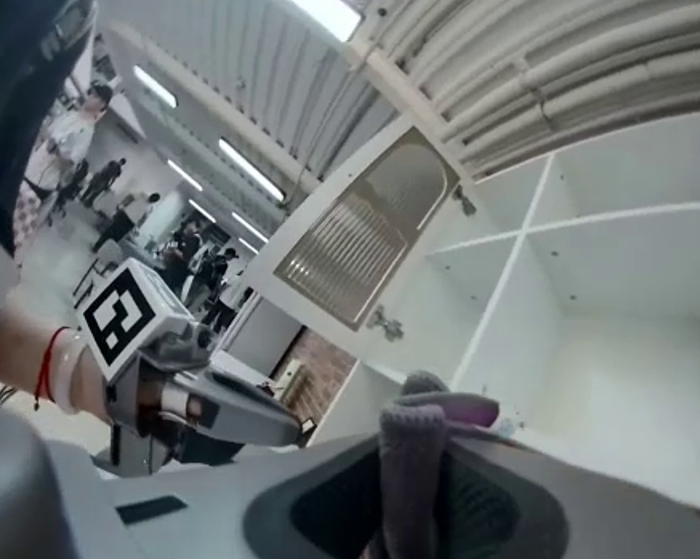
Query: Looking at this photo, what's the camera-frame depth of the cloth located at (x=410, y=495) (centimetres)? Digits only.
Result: 7.3
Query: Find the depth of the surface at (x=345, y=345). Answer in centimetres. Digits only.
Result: 50.7
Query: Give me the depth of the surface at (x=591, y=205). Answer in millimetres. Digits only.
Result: 429
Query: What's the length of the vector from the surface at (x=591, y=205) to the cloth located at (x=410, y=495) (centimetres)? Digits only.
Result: 75.9
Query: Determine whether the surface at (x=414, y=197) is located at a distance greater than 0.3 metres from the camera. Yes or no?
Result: yes
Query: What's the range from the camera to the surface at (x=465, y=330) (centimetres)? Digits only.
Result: 62.7
